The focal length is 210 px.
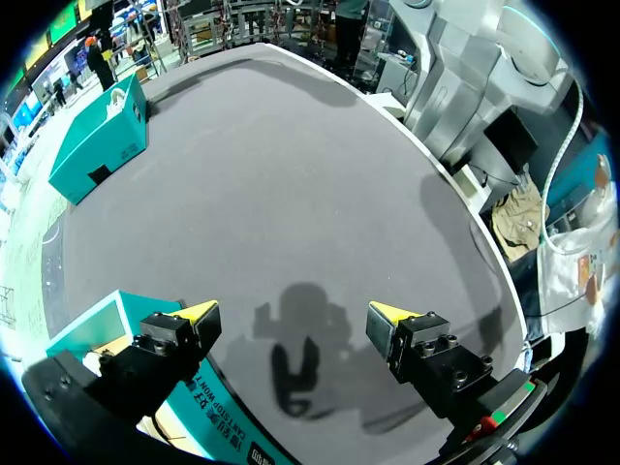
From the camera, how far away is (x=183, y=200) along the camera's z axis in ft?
1.08

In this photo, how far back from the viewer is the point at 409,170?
0.40m

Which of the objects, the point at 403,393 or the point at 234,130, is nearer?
the point at 403,393

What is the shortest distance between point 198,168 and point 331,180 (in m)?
0.27

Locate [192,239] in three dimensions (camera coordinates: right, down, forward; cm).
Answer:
(-18.4, 1.3, 30.5)

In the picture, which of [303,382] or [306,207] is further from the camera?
[306,207]

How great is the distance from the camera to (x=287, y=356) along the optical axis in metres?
0.25

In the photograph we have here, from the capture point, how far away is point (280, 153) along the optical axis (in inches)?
15.19

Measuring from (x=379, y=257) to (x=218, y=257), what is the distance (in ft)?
0.84

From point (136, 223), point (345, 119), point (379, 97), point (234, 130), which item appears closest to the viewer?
point (136, 223)

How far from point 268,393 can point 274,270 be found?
0.628ft

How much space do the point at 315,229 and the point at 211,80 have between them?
25.31 inches

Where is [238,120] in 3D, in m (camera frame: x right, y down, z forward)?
(-0.154, -0.266, 0.422)

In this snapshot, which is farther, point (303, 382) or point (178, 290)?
point (178, 290)

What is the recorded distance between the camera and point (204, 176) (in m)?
0.35

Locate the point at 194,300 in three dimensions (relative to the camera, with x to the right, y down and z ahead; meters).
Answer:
(-0.166, 0.105, 0.269)

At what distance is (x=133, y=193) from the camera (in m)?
0.33

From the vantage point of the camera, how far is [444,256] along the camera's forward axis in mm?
331

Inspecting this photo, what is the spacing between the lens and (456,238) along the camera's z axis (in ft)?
1.15

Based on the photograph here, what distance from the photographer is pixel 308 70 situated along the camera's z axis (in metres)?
0.57

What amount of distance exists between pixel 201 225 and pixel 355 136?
0.38m

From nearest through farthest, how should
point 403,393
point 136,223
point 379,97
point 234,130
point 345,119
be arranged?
point 403,393, point 136,223, point 234,130, point 345,119, point 379,97

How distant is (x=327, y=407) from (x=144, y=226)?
442mm
